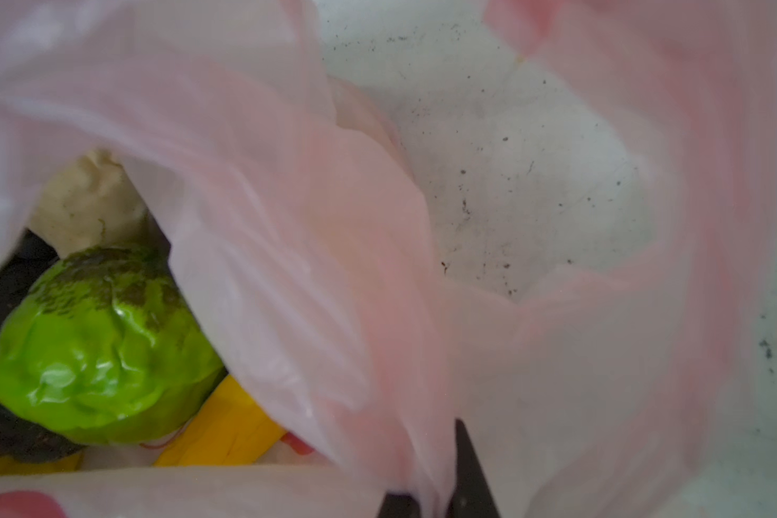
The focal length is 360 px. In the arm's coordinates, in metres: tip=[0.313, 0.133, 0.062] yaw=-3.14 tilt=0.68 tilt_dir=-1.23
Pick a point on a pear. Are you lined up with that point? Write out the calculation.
Pear: at (86, 208)
Spot straight below the gripper: (463, 393)
Gap right in the image ≈ -0.141 m
Gap up in the image ≈ 0.068 m
Image right, in the arm's axes = (cos(yaw), sin(yaw)) = (cos(-3.14), sin(-3.14)) = (-1.000, -0.002)
Image up, in the arm's axes = (-sin(yaw), cos(yaw)) = (0.002, -1.000)
Move = gap right · image right + gap up · image up = -0.141 · (-1.000, -0.002) + 0.068 · (0.002, -1.000) = (0.141, -0.068) m
New position = tip + move = (0.313, 0.133) + (0.141, -0.068) = (0.454, 0.065) m
Distance to move = √(0.141² + (-0.068)²) = 0.157 m
Lined up (within 0.02 m)? 0.157 ≥ 0.02, so no
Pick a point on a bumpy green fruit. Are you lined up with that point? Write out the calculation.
Bumpy green fruit: at (103, 347)
Spot straight below the gripper: (463, 393)
Gap right in the image ≈ -0.111 m
Gap up in the image ≈ 0.020 m
Image right, in the arm's axes = (cos(yaw), sin(yaw)) = (cos(-3.14), sin(-3.14)) = (-1.000, -0.002)
Image up, in the arm's axes = (-sin(yaw), cos(yaw)) = (0.002, -1.000)
Move = gap right · image right + gap up · image up = -0.111 · (-1.000, -0.002) + 0.020 · (0.002, -1.000) = (0.111, -0.020) m
New position = tip + move = (0.313, 0.133) + (0.111, -0.020) = (0.424, 0.113) m
Distance to move = √(0.111² + (-0.020)²) = 0.113 m
Lined up (within 0.02 m)? 0.113 ≥ 0.02, so no
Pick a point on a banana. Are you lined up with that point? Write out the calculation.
Banana: at (223, 428)
Spot straight below the gripper: (463, 393)
Gap right in the image ≈ -0.084 m
Gap up in the image ≈ -0.009 m
Image right, in the arm's axes = (cos(yaw), sin(yaw)) = (cos(-3.14), sin(-3.14)) = (-1.000, -0.002)
Image up, in the arm's axes = (-sin(yaw), cos(yaw)) = (0.002, -1.000)
Move = gap right · image right + gap up · image up = -0.084 · (-1.000, -0.002) + (-0.009) · (0.002, -1.000) = (0.084, 0.009) m
New position = tip + move = (0.313, 0.133) + (0.084, 0.009) = (0.397, 0.142) m
Distance to move = √(0.084² + 0.009²) = 0.084 m
Lined up (within 0.02 m)? 0.084 ≥ 0.02, so no
